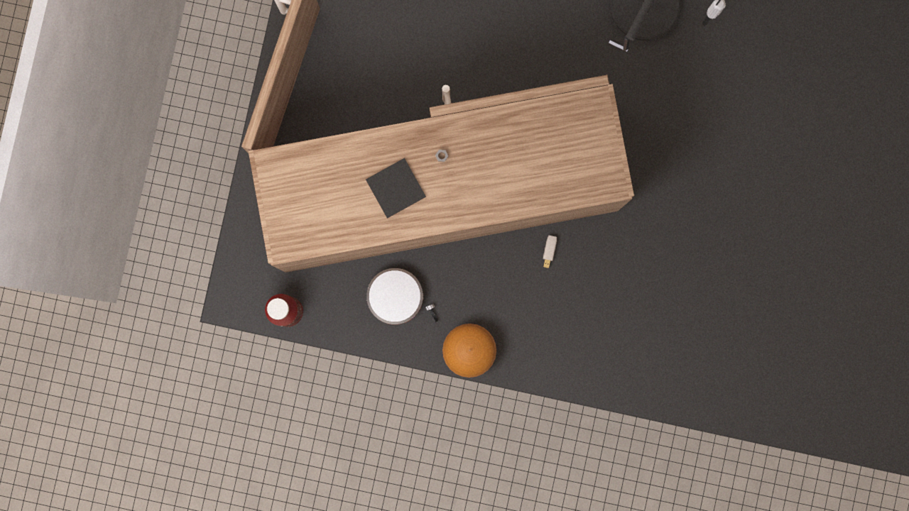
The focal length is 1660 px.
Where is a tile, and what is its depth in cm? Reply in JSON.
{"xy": [395, 188], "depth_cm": 233.8}
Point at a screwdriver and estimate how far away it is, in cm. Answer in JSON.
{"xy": [714, 11], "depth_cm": 237.9}
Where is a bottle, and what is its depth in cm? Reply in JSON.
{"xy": [283, 310], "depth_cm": 238.7}
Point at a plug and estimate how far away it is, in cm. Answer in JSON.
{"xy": [549, 250], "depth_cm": 252.9}
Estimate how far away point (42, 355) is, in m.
3.35
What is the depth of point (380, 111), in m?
2.55
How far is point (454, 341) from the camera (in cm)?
246.5
